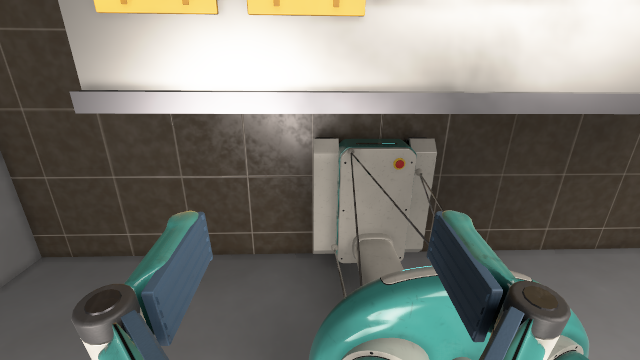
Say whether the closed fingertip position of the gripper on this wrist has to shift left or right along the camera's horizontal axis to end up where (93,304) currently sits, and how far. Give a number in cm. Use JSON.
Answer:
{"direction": "left", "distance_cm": 6.2}

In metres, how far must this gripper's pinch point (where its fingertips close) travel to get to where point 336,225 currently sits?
1.200

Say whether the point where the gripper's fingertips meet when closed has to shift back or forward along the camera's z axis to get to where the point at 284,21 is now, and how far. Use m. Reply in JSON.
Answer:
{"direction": "forward", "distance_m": 0.291}

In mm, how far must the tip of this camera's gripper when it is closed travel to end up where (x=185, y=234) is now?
54

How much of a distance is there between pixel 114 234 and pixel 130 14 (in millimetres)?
1397

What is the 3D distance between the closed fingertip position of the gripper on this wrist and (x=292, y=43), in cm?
37.4

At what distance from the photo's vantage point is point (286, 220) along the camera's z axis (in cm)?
149.7

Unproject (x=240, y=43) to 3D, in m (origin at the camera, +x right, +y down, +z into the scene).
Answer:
(-0.113, -0.193, 0.433)

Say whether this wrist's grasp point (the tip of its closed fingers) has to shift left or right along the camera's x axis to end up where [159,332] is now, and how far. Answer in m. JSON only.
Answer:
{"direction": "left", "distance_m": 0.051}

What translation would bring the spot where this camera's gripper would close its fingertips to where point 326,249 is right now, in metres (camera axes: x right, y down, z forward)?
(0.029, 0.291, 1.250)

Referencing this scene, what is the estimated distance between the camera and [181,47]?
0.432 metres

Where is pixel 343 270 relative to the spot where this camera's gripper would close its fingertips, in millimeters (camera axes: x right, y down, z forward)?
(111, 404, 1310)

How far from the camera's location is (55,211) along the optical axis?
1.435 m

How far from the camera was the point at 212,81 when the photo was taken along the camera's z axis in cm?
45.0

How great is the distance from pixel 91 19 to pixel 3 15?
1199mm

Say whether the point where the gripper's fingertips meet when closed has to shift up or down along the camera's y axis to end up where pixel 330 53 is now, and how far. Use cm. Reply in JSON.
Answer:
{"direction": "up", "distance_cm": 20.6}

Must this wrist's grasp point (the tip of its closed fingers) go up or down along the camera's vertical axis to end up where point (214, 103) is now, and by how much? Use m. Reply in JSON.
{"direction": "up", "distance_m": 0.133}

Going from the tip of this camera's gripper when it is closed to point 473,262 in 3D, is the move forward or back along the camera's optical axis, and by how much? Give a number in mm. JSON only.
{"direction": "back", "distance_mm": 33}

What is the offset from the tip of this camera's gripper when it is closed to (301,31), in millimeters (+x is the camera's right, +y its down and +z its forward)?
(-26, -232, 296)

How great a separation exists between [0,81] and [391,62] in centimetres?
159.9
